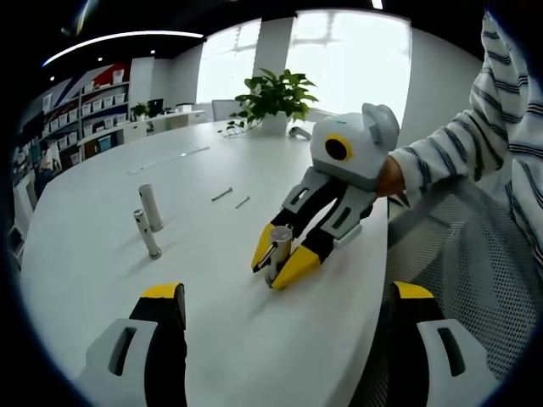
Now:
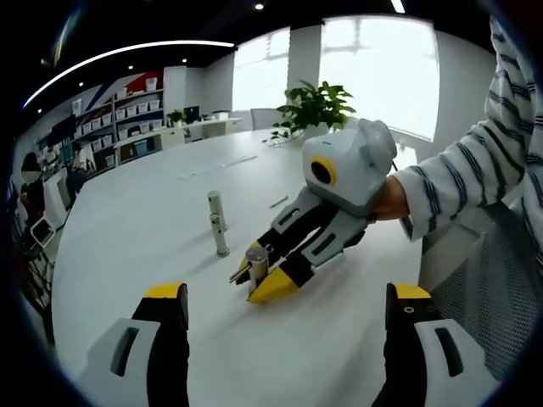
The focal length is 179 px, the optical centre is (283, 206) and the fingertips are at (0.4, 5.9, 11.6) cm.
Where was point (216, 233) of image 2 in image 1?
[143, 232]
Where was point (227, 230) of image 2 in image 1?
[163, 227]
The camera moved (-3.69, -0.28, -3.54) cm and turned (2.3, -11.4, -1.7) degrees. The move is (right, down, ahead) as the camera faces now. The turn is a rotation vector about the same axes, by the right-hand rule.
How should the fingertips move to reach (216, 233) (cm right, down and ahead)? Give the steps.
Same point in image 1: (143, 232)
Lens distortion: too large to triangulate
Estimated depth ~ 20.8 cm
Right of the camera ~ -8.2 cm
Down from the camera ~ 3.2 cm
From the fingertips = (right, down, depth) - fingertips = (-8.2, 3.2, 20.8) - (0.4, 5.9, 11.6) = (-8.6, -2.7, 9.2) cm
Would the fingertips close on that exact spot? no
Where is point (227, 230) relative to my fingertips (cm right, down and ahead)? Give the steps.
Same point in image 1: (163, 227)
Lens distortion: too large to triangulate
Estimated depth ~ 27.8 cm
Right of the camera ~ -8.9 cm
Down from the camera ~ 3.8 cm
From the fingertips = (right, down, depth) - fingertips = (-8.9, 3.8, 27.8) - (0.4, 5.9, 11.6) = (-9.3, -2.1, 16.2) cm
Would the fingertips close on that exact spot? no
